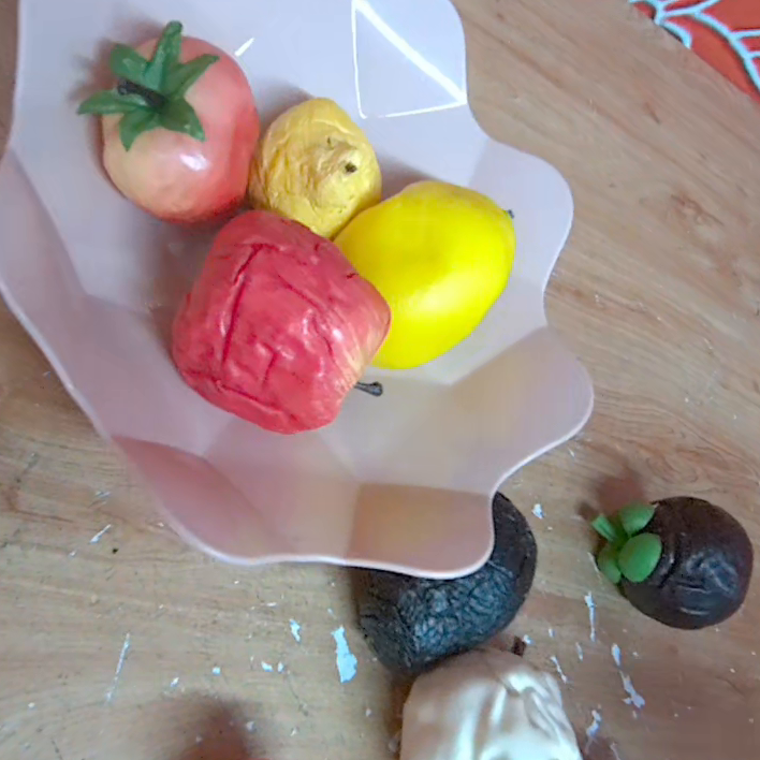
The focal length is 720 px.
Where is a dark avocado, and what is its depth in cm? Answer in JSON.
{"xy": [426, 620], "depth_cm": 27.2}
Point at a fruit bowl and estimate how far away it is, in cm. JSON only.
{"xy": [368, 491], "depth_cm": 28.5}
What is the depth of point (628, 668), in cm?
37.4
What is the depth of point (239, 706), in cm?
26.9
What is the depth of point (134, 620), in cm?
25.8
